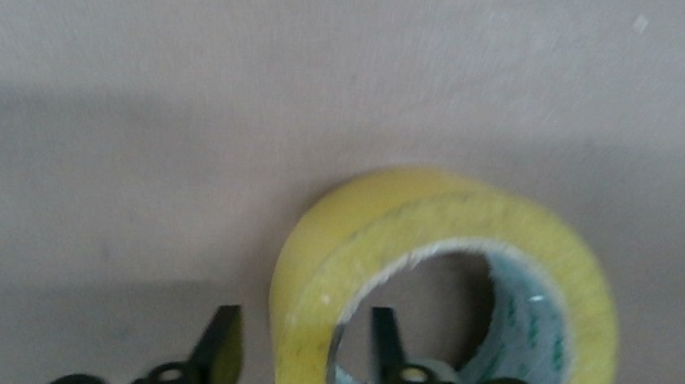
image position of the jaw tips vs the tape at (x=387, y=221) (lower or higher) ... Lower
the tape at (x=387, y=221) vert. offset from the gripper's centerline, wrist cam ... 5 cm up
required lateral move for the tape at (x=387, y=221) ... Right
